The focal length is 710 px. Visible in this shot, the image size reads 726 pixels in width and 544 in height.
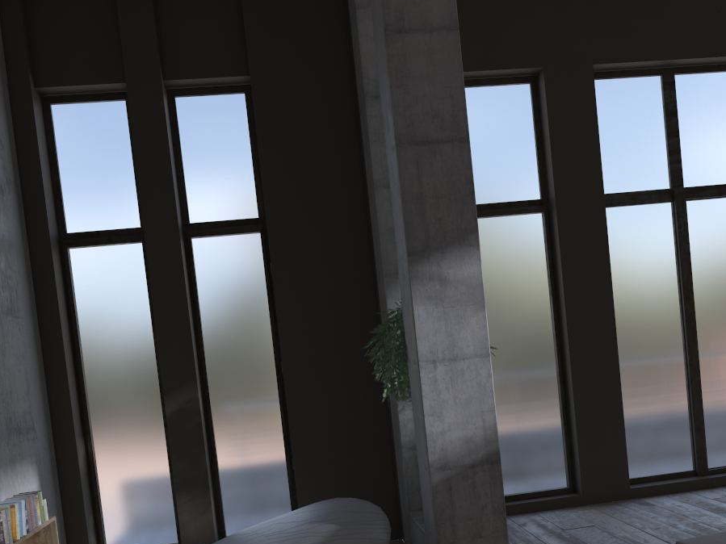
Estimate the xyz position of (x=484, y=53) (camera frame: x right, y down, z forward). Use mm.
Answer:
(1159, -2038, 7137)

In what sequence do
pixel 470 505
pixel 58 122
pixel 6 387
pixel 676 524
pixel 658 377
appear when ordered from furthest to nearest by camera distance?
pixel 658 377
pixel 58 122
pixel 676 524
pixel 6 387
pixel 470 505

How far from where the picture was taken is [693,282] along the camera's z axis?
288 inches

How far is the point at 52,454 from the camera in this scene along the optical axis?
5.87 metres

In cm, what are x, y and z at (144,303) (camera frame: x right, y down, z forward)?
(-198, 29, 650)

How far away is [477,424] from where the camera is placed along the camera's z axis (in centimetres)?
467

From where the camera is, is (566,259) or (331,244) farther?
(566,259)

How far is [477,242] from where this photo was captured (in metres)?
4.83

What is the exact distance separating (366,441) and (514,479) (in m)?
1.70

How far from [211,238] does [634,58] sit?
14.6 feet

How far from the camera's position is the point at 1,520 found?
395 cm

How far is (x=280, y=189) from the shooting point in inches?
254

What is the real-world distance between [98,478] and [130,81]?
3.48m

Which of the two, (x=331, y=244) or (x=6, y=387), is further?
(x=331, y=244)

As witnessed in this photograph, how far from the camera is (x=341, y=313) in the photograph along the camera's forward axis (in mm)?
6357

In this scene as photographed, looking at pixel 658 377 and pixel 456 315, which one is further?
pixel 658 377

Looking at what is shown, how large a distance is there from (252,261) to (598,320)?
11.1ft

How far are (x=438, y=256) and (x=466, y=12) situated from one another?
3353 millimetres

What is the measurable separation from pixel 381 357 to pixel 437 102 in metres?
1.82

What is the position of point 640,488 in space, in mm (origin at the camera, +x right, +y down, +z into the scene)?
(2771, 2137, 6770)

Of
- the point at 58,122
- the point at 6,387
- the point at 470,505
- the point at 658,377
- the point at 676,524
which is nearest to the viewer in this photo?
the point at 470,505

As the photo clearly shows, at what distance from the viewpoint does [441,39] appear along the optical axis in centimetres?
497

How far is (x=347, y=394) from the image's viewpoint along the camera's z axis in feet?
20.6
